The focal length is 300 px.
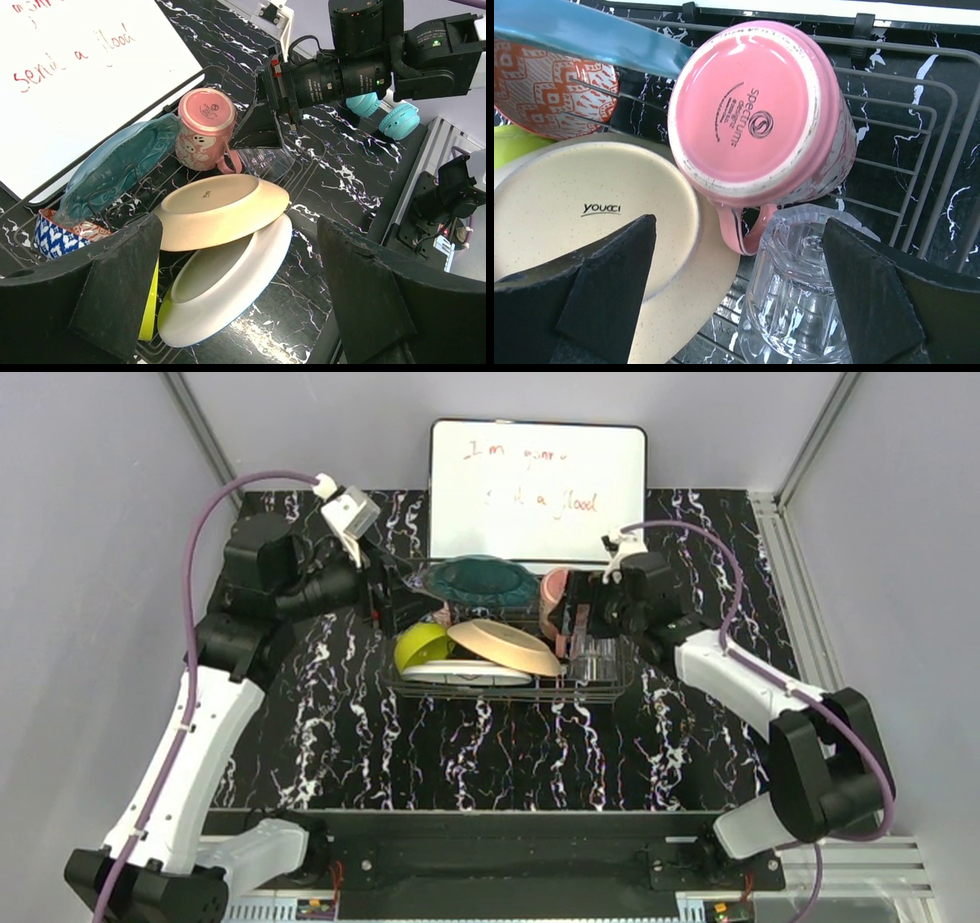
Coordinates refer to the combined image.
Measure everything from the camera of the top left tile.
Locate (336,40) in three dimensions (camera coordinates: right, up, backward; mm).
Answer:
(100, 159, -321)

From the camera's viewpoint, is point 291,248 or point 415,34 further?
point 291,248

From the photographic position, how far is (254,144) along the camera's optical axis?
1.290 feet

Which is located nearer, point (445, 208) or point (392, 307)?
point (392, 307)

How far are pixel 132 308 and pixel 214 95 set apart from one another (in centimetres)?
38.2

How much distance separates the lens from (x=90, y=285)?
0.08 metres

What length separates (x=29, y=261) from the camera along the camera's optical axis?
1.354 ft

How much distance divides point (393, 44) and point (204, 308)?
333mm

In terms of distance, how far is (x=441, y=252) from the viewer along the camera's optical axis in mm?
575

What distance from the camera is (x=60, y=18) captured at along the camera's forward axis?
1.509 ft

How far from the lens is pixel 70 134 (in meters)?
0.45

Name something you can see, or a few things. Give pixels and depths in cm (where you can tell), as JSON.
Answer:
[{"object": "white plate", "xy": [228, 281], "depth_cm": 29.2}, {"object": "peach plate", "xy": [220, 209], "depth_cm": 33.7}, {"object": "lime-green bowl", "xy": [148, 303]}, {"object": "teal plate", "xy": [122, 163], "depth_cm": 40.0}]

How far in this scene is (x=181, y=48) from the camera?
596 mm

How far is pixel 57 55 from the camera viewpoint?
1.476 feet

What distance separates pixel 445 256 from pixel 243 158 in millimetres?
444

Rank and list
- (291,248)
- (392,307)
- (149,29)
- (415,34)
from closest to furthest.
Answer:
(392,307) → (415,34) → (291,248) → (149,29)

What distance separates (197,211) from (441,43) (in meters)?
0.32

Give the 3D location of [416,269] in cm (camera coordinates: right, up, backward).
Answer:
(4.9, -2.4, -8.3)
